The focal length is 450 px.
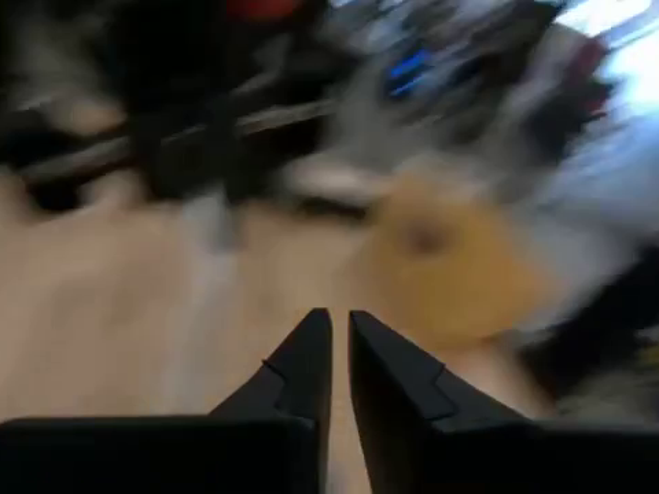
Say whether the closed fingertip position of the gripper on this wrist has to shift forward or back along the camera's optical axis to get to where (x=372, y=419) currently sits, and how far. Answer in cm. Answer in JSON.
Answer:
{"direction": "back", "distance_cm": 2.6}

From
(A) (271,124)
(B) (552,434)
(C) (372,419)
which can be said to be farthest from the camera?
(A) (271,124)

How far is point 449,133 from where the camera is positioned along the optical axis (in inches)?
171.71

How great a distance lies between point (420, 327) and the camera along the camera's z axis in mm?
606

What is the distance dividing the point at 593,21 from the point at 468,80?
1.005 m

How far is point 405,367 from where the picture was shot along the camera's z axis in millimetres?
75

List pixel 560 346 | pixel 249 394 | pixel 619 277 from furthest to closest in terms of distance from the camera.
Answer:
pixel 560 346 > pixel 619 277 > pixel 249 394

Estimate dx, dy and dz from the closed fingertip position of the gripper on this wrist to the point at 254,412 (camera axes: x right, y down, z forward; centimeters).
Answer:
(-1.2, 0.3, -5.2)

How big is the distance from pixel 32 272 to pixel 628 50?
459.2cm

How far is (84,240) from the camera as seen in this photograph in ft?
1.661

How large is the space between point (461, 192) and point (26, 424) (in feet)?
2.529

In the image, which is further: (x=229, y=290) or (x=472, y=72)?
(x=472, y=72)

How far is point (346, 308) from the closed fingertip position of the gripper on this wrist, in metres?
0.503

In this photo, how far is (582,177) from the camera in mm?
4188

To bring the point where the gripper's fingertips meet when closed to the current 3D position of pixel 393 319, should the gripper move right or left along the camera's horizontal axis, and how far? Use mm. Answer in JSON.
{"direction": "right", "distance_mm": 85}

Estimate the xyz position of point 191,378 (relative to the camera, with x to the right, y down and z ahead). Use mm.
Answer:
(-136, 129, 427)

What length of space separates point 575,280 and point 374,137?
1.836m

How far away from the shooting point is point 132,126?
22.0 cm

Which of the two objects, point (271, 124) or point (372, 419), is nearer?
point (372, 419)

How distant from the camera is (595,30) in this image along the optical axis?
3.750 m

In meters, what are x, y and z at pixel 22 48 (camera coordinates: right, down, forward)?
(-0.389, -0.251, 0.531)

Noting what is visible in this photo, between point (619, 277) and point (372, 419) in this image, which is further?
point (619, 277)

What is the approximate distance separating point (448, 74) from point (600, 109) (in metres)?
1.296

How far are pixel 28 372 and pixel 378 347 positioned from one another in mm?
399

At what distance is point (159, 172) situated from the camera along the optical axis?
0.227 m

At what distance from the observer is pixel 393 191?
763 millimetres

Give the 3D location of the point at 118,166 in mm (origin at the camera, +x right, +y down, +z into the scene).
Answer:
(-119, -45, 243)
